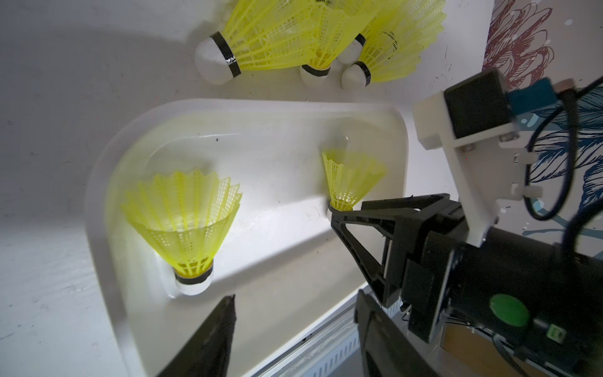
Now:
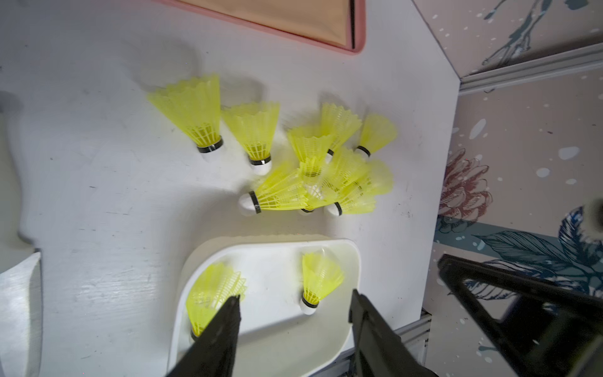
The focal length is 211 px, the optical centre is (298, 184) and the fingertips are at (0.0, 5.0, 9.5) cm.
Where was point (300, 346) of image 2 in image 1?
[336, 264]
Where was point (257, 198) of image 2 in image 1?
[230, 45]
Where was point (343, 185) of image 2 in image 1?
[369, 29]
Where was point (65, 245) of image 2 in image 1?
out of view
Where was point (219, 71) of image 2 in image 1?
out of view
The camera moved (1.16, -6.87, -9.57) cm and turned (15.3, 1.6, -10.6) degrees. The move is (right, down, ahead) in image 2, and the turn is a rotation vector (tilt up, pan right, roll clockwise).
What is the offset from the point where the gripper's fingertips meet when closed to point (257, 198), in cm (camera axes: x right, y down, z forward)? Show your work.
In image 1: (230, 45)
Lens distortion: small
Corrected for the turn = (230, 45) rotated by (-15.3, -1.6, 10.6) degrees = (251, 105)
Parallax in y = 105 - 198 = -93 px
Pixels from centre = 105 - 184 = -79 px
Depth = (focal length * move down - pixels from centre * move ahead) / parallax = (211 * (-6.87) - (-79) * (-9.57)) / (-93) = (-1449.57 - 756.03) / (-93) = -2205.6 / (-93) = 23.7 cm
Right of the camera ≈ -4.6 cm
Down from the camera ≈ 1.4 cm
From the fingertips = (right, down, depth) - fingertips = (-4.6, 1.4, 23.7) - (0.0, 5.0, 9.5) = (-4.6, -3.6, 14.2) cm
Between the fingers? no
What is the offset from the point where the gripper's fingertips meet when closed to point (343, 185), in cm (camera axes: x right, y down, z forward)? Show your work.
In image 1: (369, 29)
Lens distortion: small, but non-square pixels can throw off triangulation
Estimated depth ≈ 32.9 cm
Right of the camera = (x - centre x) * depth / focal length = (343 - 298) * 32.9 / 211 = 7.0 cm
Down from the camera = (y - centre y) * depth / focal length = (185 - 184) * 32.9 / 211 = 0.2 cm
From the fingertips = (right, down, depth) - fingertips = (7.0, 0.2, 32.9) - (0.0, 5.0, 9.5) = (7.0, -4.8, 23.4) cm
Between the fingers? no
